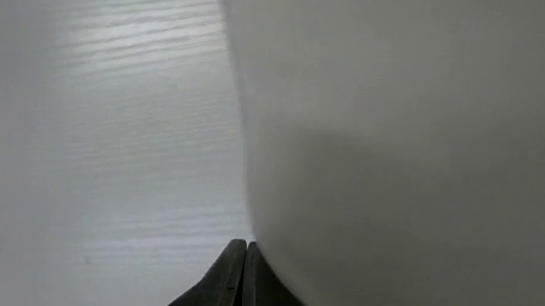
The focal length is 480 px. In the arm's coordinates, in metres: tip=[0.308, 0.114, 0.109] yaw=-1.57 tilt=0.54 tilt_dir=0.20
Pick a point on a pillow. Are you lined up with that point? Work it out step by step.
Pillow: at (438, 109)
Going straight down, the gripper lands at: (277, 165)
Offset right in the picture ≈ 0.074 m
Offset up in the picture ≈ 0.029 m
Picture right, in the arm's axes = (cos(yaw), sin(yaw)) = (cos(-1.57), sin(-1.57)) = (0.001, -1.000)
Picture up, in the arm's axes = (-sin(yaw), cos(yaw)) = (1.000, 0.001)
Move = offset right · picture right + offset up · picture up = 0.074 · (0.001, -1.000) + 0.029 · (1.000, 0.001) = (0.029, -0.074) m
Goal = tip + move = (0.308, 0.114) + (0.029, -0.074) = (0.337, 0.040) m
Distance to move = √(0.029² + (-0.074)²) = 0.079 m
Lined up (within 0.02 m)? 0.079 ≥ 0.02, so no
